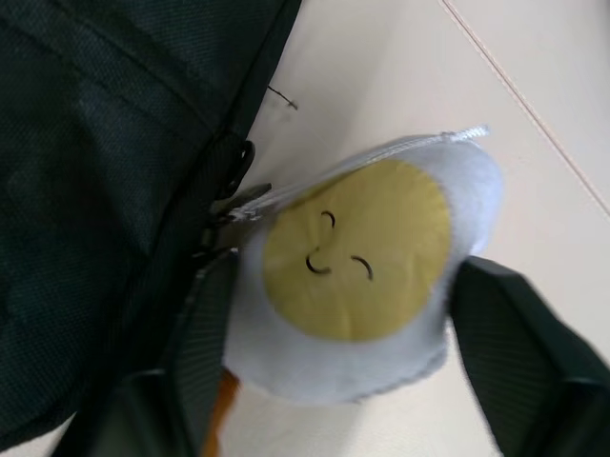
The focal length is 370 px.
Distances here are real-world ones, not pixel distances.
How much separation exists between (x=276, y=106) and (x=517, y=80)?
14.8cm

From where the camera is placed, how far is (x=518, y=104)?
201 millimetres

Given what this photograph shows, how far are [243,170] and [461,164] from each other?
0.07 m

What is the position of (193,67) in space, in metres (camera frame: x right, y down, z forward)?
(-0.027, -0.039, 0.090)

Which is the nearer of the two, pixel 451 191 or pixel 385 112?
pixel 451 191

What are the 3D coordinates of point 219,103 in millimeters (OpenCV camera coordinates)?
(-23, -33, 99)

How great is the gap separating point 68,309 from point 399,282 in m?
0.07

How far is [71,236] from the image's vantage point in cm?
7.5

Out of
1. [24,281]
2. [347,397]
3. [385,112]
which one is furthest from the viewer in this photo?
[385,112]

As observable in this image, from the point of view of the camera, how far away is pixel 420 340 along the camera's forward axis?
3.52 inches

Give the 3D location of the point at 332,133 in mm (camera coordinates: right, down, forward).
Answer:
(10, -36, 144)

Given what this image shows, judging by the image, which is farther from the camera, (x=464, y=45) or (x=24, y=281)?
(x=464, y=45)

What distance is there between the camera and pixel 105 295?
8.0 centimetres

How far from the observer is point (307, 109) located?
14.0 cm

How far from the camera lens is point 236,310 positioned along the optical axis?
3.78 inches

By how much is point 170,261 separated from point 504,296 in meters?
0.07

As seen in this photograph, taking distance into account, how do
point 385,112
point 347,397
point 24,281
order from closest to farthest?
point 24,281 → point 347,397 → point 385,112

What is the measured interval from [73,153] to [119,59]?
2.2 centimetres

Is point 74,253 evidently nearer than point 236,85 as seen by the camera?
Yes

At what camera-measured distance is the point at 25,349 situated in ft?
0.23

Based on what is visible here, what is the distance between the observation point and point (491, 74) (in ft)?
0.64

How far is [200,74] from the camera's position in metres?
0.09
